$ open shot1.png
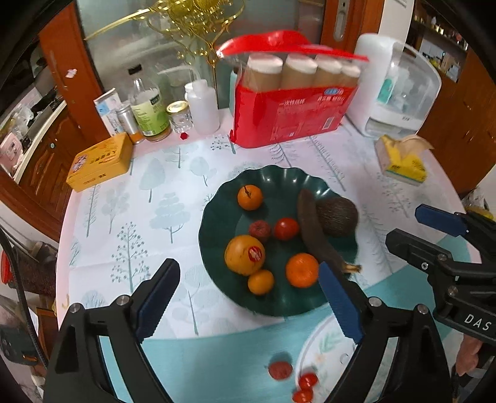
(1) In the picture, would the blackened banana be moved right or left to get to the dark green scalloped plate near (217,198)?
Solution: left
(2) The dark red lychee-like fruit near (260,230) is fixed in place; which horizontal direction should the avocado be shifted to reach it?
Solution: left
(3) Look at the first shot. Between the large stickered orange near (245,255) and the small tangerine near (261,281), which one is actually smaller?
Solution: small tangerine
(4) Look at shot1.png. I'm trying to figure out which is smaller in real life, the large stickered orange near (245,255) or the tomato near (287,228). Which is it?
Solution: tomato
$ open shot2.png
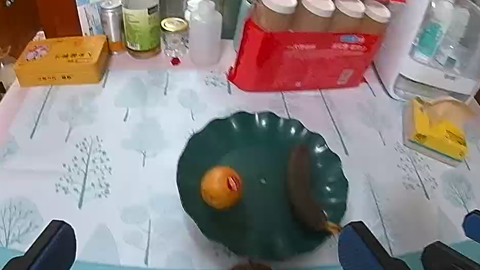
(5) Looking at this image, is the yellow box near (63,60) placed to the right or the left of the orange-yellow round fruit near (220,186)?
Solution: left
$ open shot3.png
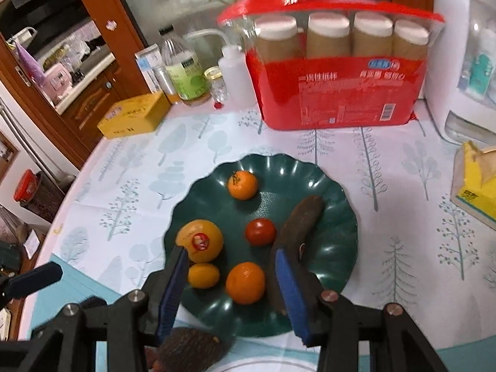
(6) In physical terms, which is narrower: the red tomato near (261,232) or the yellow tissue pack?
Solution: red tomato
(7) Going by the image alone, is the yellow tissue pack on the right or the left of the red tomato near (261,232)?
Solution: left
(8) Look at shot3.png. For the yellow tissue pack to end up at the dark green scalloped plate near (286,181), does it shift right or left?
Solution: right
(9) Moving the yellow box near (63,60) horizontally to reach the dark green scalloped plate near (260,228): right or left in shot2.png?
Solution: right
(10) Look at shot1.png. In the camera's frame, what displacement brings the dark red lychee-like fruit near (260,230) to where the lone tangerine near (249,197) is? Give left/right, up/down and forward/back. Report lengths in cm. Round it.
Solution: left: 1, then up: 5, then forward: 2
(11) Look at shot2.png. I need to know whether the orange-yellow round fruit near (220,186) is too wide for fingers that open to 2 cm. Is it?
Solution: yep
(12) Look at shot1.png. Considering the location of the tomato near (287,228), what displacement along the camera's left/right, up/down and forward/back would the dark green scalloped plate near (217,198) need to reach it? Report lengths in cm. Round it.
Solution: right: 10, then down: 4, then back: 3
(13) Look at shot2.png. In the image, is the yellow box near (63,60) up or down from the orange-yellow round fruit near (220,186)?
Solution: up
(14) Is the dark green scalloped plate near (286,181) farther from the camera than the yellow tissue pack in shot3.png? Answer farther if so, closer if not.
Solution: closer
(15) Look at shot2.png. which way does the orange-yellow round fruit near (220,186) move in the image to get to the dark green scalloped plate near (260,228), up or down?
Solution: down
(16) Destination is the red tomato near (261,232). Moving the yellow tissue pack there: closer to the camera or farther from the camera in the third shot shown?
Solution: closer
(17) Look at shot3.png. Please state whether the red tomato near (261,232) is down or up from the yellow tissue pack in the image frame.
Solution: down
